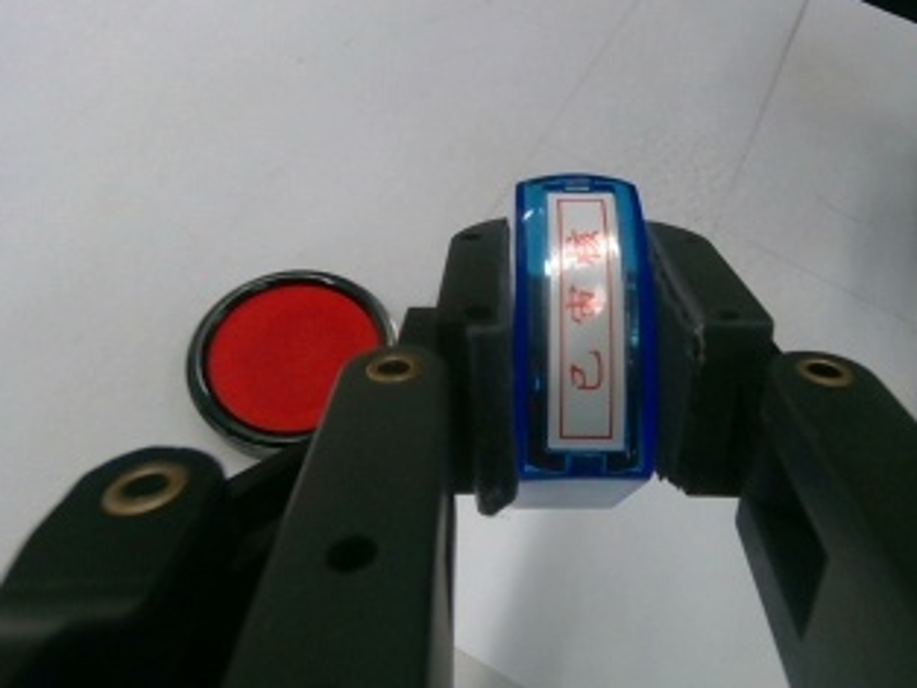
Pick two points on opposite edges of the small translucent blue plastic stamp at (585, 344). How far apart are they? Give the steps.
Physical size ≈ 5.7 cm
Endpoints: (585, 177), (585, 505)
Size in the image = 505 - 177 = 328 px
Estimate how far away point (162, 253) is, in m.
0.237
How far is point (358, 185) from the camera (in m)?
0.270
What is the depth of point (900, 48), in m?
0.401
